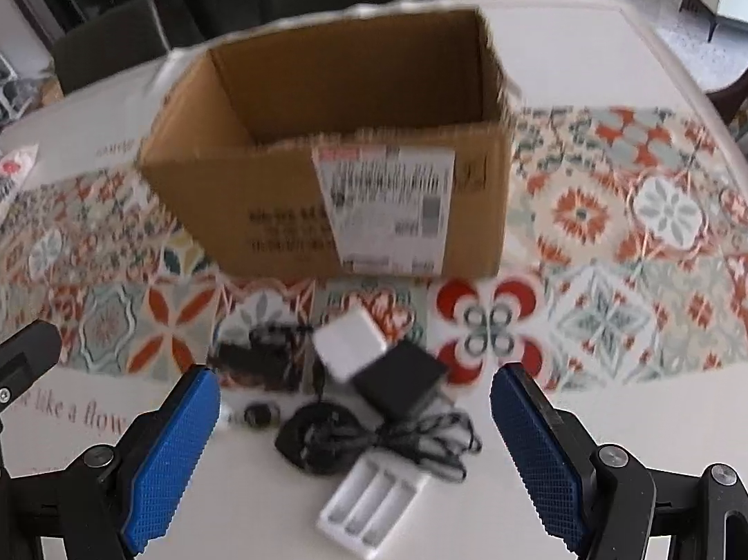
<question>Does the white block @ (x=349, y=346) have a width larger than 8 centimeters? Reply YES or NO.</question>
<answer>NO</answer>
<question>With the open cardboard box @ (x=349, y=197) as the reference, is the black adapter @ (x=399, y=377) down or up on screen?</question>
<answer>down</answer>
